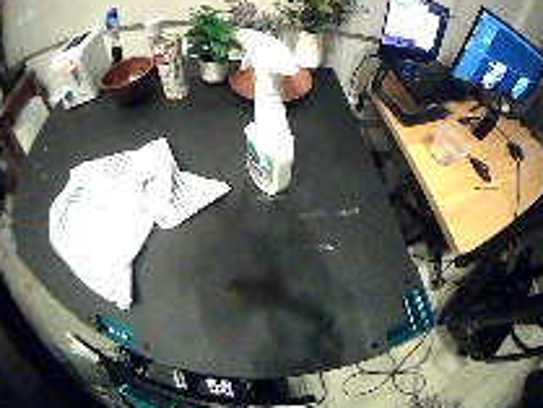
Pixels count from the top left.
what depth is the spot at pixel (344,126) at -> Somewhere near 19.1 inches.
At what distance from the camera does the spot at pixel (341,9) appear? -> The depth is 13.8 inches.
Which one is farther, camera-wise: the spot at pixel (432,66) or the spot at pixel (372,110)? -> The spot at pixel (372,110) lies farther out.
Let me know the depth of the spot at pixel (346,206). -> Maybe 15.4 inches.
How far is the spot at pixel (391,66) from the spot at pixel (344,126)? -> Roughly 10.4 inches.
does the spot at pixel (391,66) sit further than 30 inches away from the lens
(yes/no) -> No.
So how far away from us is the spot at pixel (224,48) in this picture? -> It's roughly 16.1 inches from the lens.
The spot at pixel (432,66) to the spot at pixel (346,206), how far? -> Somewhere around 26.0 inches.
